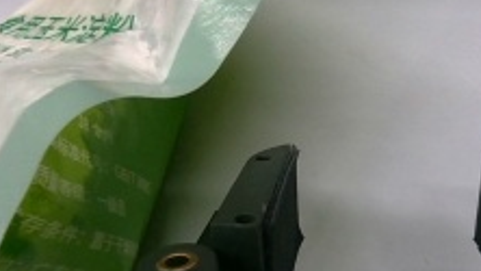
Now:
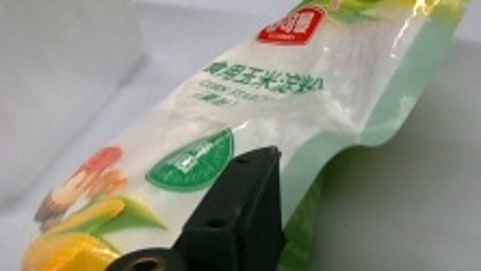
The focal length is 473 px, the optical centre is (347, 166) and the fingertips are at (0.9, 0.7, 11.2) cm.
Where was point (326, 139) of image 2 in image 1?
[76, 94]
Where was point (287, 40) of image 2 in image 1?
out of view
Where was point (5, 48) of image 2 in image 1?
out of view
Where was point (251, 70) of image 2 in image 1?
[51, 20]
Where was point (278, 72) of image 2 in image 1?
[82, 17]
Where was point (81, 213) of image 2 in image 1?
out of view
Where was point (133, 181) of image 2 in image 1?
out of view
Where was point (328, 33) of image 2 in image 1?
out of view
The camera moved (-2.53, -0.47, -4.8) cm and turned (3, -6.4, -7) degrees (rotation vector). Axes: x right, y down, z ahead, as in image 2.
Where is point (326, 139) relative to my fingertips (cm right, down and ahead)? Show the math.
Same point in image 1: (76, 94)
Lens distortion: small
Without the rotation = (76, 94) rotated by (-3, 6.4, 7) degrees = (152, 95)
Parallax in x = 152 - 326 = -174 px
Pixels from centre = 152 - 347 = -195 px
Depth = (focal length * move right - pixels from centre * move ahead) / parallax = (473 * (-2.53) - (-195) * (-4.8)) / (-174) = (-1196.69 - 936) / (-174) = -2132.69 / (-174) = 12.3 cm
Right of the camera = (x - centre x) * depth / focal length = (326 - 347) * 12.3 / 473 = -0.5 cm
Down from the camera = (y - centre y) * depth / focal length = (139 - 166) * 12.3 / 473 = -0.7 cm
Offset = (right, down, depth) - fingertips = (-0.5, -0.7, 12.3) - (0.9, 0.7, 11.2) = (-1.4, -1.4, 1.1) cm
Would closing now pinch that exact spot? maybe
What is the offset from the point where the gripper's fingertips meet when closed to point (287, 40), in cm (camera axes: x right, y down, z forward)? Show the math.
Same point in image 1: out of view, so can't triangulate
Depth by eye: about 19.0 cm
Right of the camera = (x - centre x) * depth / focal length = (287 - 347) * 19.0 / 473 = -2.4 cm
Down from the camera = (y - centre y) * depth / focal length = (40 - 166) * 19.0 / 473 = -5.1 cm
Offset = (right, down, depth) - fingertips = (-2.4, -5.1, 19.0) - (0.9, 0.7, 11.2) = (-3.3, -5.8, 7.8) cm
Would closing now pinch that exact spot? no
